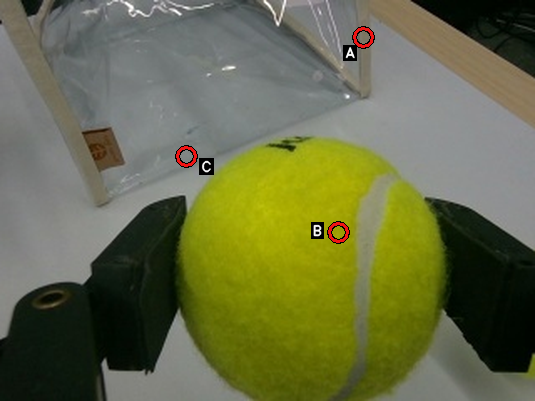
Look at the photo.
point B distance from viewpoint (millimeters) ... 69
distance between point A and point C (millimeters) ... 175
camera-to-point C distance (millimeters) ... 289
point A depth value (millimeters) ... 297
